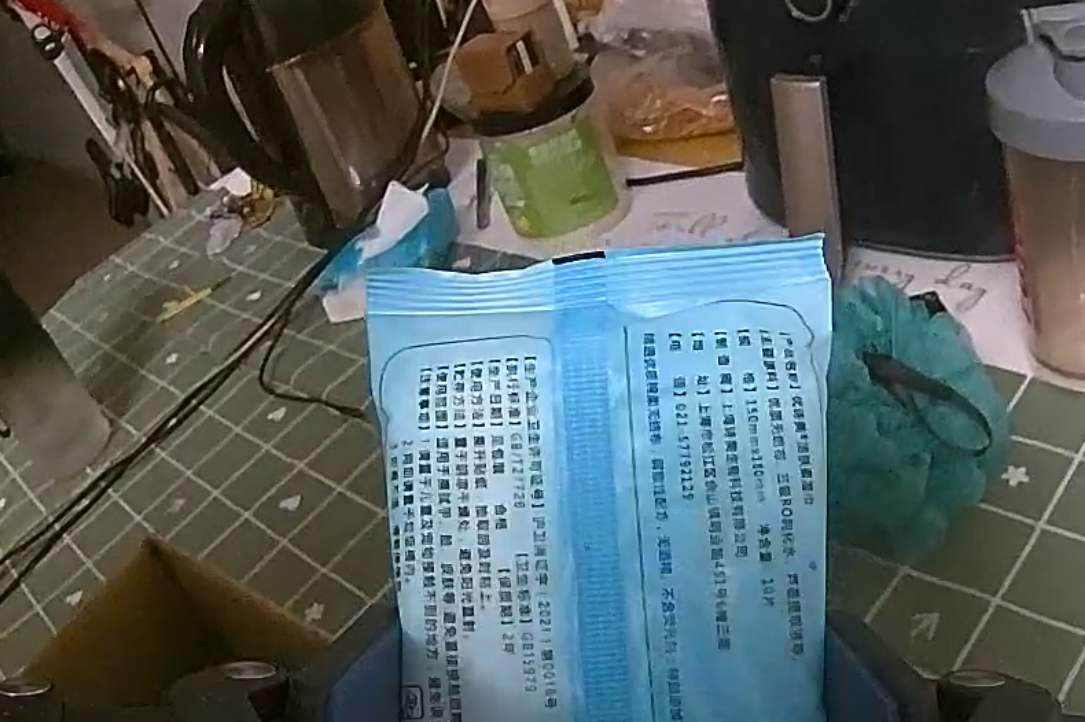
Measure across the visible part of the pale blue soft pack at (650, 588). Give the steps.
Actual size ≈ 5.7 cm
Opposite edges: (397, 601), (824, 580)
Apparent size = √((824 - 397)² + (601 - 580)²) = 428 px
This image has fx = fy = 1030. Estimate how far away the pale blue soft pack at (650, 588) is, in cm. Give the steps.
Distance = focal length × actual size / apparent size = 1030 × 5.7 / 428 = 13.7 cm
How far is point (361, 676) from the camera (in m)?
0.12
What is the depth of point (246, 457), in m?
0.66
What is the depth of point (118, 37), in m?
1.87
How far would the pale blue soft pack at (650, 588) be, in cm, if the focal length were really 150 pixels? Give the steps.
Distance = focal length × actual size / apparent size = 150 × 5.7 / 428 = 2.0 cm
